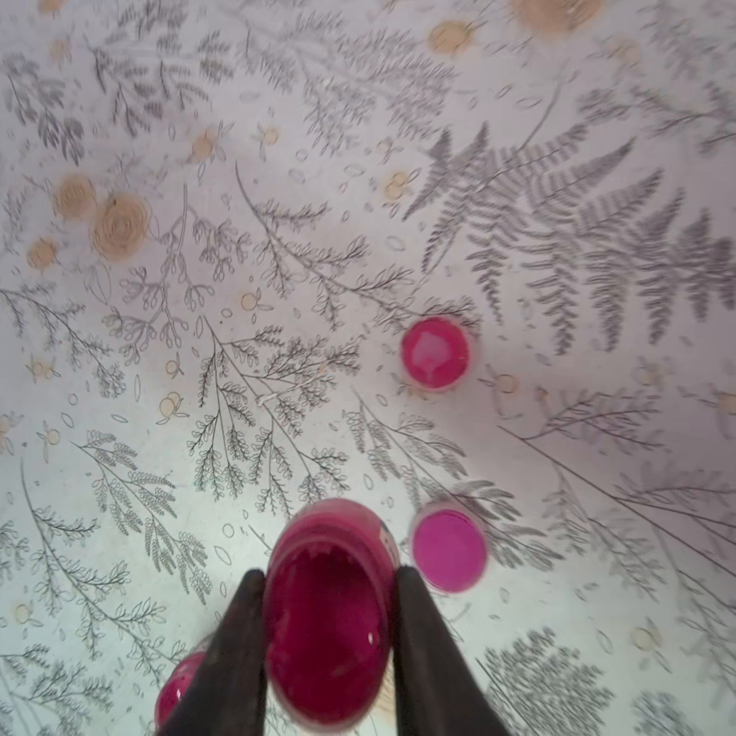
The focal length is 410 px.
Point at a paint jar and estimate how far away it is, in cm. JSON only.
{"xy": [435, 343], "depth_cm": 18.6}
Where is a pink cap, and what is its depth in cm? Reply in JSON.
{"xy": [448, 535], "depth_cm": 17.5}
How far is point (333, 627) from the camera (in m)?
0.081
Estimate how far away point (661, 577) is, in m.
0.168
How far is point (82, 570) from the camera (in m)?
0.212
